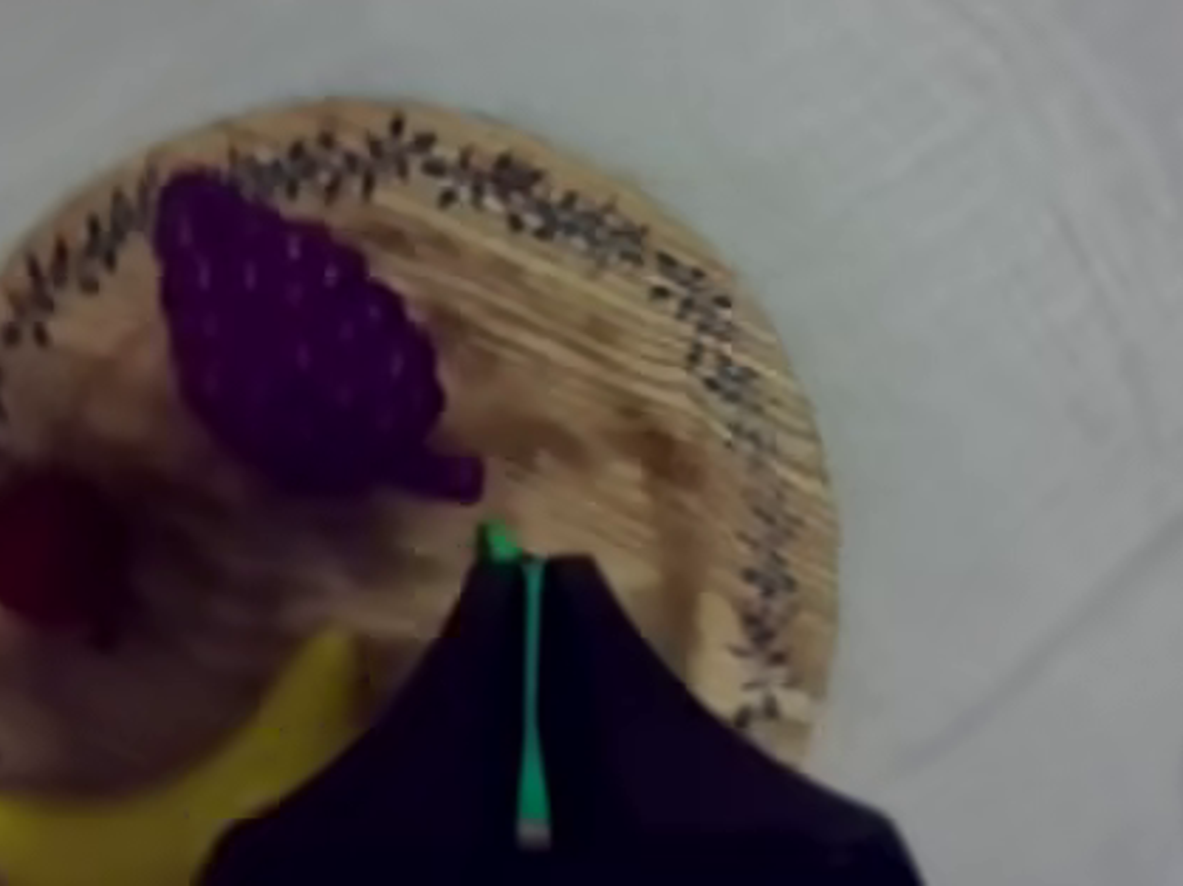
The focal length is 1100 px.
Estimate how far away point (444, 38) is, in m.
0.378
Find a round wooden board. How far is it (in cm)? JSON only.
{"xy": [628, 407], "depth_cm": 36.4}
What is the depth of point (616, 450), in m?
0.364
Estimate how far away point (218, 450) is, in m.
0.353
